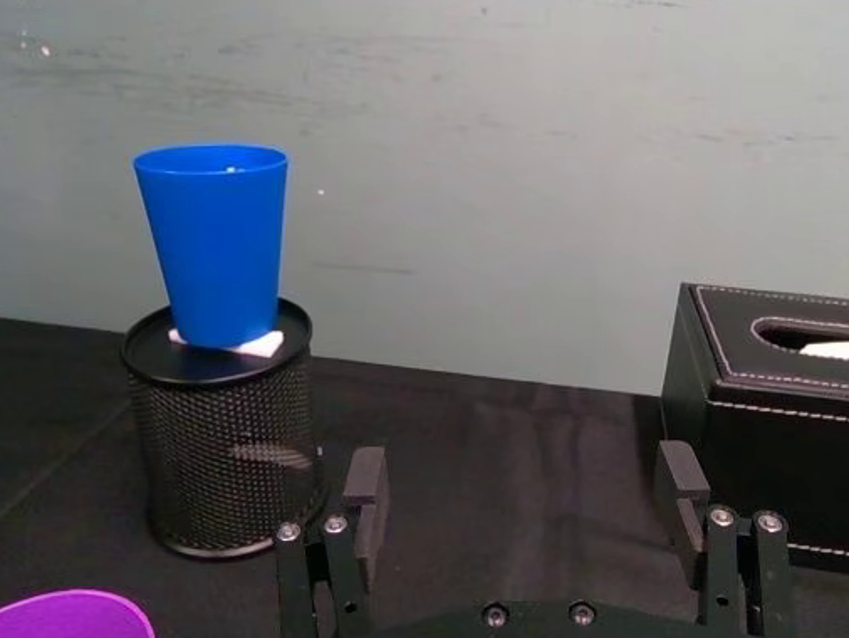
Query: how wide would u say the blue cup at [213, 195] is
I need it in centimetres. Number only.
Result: 5.1
